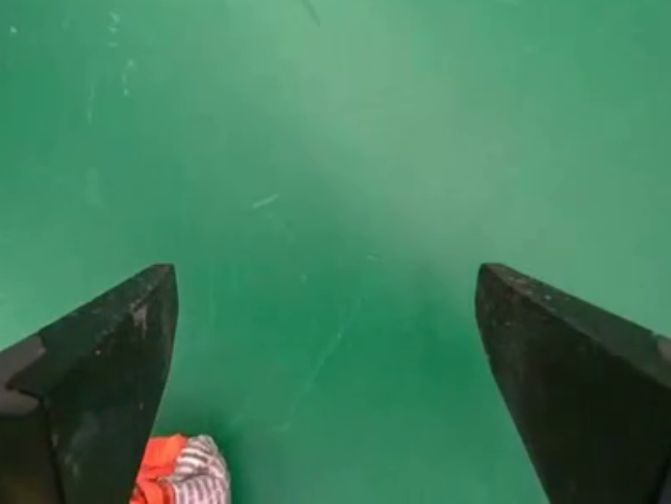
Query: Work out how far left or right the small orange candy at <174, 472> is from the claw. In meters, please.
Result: Left 0.036 meters.
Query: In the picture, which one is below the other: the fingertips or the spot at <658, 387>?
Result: The spot at <658, 387>.
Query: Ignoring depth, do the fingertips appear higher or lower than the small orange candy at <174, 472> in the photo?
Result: Higher.
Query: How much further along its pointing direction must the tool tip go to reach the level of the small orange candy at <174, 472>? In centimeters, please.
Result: 0.5 centimeters.
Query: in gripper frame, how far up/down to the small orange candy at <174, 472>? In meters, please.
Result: Down 0.054 meters.
